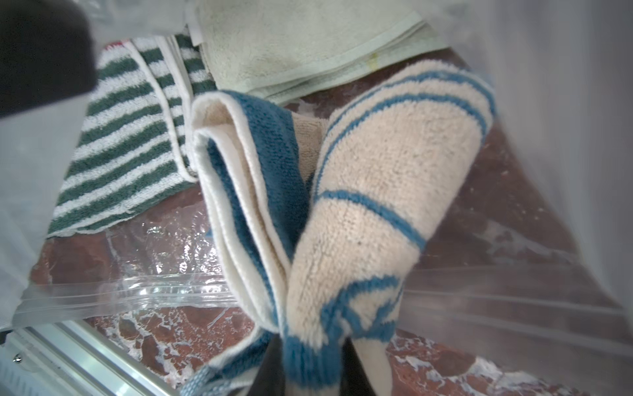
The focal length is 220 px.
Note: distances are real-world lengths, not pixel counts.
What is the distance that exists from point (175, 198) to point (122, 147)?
5.5 centimetres

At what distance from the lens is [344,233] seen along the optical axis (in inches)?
2.72

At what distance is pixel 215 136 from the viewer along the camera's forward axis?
78 millimetres

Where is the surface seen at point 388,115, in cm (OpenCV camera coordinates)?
(2.5, -2.5, 7.2)

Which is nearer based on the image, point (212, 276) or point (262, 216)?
point (262, 216)

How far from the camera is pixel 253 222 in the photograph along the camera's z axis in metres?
0.08

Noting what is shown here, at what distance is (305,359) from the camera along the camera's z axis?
0.06 meters

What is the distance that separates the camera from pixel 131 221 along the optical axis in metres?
0.22

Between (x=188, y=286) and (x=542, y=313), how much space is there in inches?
10.86

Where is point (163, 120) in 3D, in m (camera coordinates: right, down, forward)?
(-0.117, -0.058, 0.176)

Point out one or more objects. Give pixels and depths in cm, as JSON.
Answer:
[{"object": "folded cream-and-blue towel", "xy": [363, 205], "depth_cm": 6.8}, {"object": "striped towel", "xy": [119, 154], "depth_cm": 18.6}]

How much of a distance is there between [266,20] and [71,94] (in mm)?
123

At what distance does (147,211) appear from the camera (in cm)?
21.3

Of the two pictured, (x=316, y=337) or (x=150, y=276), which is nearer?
(x=316, y=337)

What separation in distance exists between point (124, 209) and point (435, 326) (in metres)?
0.28

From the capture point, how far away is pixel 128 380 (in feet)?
0.76

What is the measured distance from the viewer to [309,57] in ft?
0.48

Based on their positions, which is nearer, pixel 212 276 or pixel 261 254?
pixel 261 254
